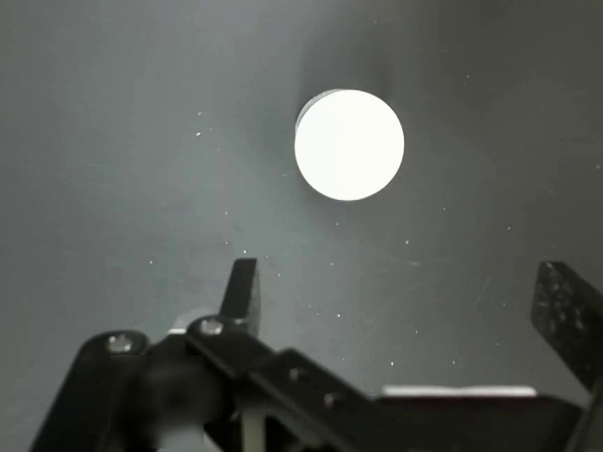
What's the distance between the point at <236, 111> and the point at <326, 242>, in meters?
About 0.107 meters, straight-line.

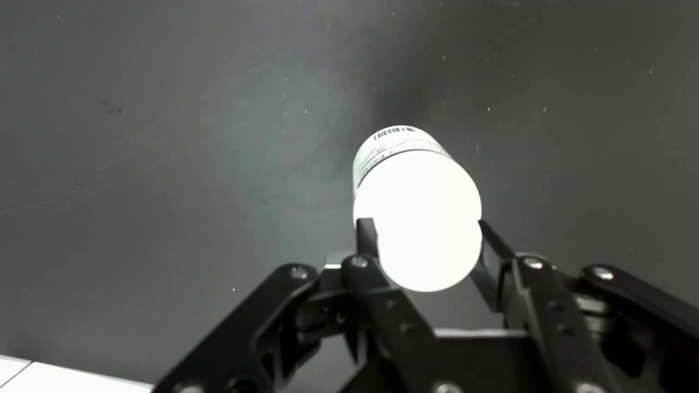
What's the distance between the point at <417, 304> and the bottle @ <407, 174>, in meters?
About 0.251 meters, straight-line.

